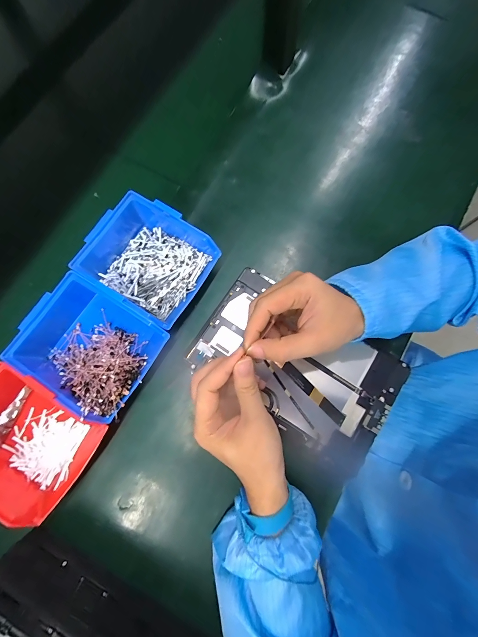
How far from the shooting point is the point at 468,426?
296 millimetres

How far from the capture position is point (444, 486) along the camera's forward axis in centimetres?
27.9

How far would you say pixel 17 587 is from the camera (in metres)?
0.251

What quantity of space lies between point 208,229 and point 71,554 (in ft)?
1.384

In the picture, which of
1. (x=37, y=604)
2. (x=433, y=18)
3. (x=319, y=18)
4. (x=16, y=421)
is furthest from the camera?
(x=319, y=18)

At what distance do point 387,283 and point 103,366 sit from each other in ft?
1.094

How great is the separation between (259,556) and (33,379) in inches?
11.15

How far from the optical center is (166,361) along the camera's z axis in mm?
383

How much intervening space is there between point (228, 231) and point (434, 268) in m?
0.263

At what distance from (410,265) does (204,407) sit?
0.918ft

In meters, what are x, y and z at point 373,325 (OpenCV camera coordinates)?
(0.135, 0.007, 0.280)

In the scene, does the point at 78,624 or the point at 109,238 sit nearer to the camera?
the point at 78,624

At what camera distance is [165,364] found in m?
0.383

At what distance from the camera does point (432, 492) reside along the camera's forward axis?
291 millimetres

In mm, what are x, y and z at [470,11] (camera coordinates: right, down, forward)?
(469, -621, 565)

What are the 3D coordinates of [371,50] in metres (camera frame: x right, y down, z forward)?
(0.346, -0.700, 0.730)

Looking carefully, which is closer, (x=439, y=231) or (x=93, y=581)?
(x=93, y=581)

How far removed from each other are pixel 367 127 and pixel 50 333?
0.552m

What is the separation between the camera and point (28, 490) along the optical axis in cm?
32.4

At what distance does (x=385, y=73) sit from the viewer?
46.2 cm

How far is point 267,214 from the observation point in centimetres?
42.3

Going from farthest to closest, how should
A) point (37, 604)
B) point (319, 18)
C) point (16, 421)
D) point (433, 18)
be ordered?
point (319, 18)
point (433, 18)
point (16, 421)
point (37, 604)

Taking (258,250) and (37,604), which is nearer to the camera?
(37,604)
